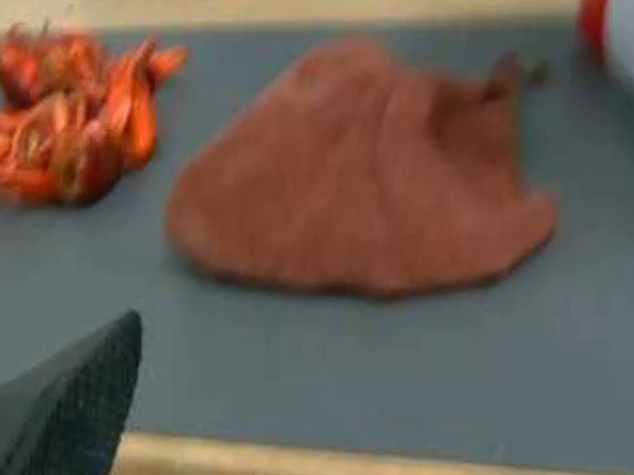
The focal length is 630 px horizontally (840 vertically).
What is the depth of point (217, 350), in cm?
23.5
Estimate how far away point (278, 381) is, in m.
0.22
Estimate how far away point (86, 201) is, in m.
0.32
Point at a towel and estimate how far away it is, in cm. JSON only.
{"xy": [363, 178], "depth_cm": 25.5}
